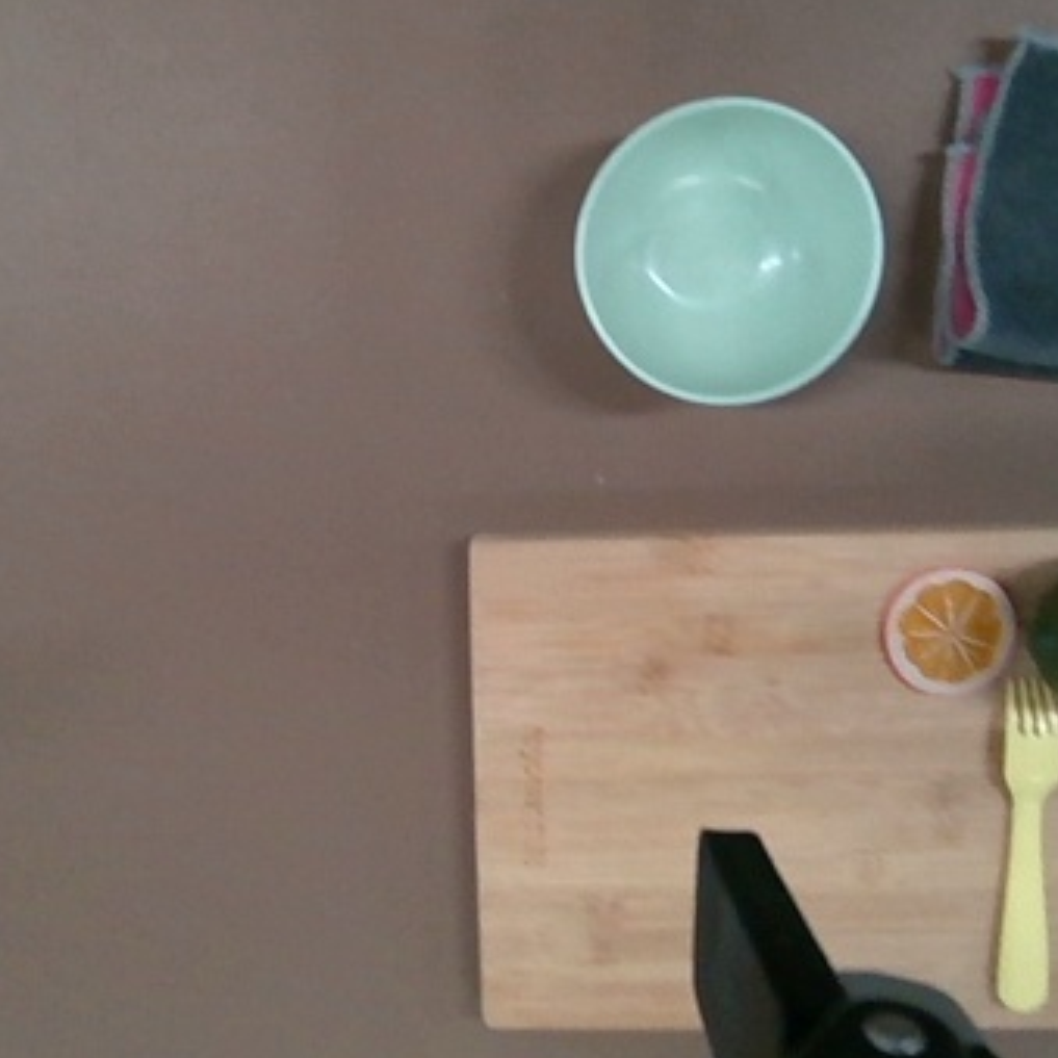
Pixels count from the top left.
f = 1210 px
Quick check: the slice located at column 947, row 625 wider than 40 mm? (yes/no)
Yes
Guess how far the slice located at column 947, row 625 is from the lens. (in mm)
The slice located at column 947, row 625 sits about 529 mm away.
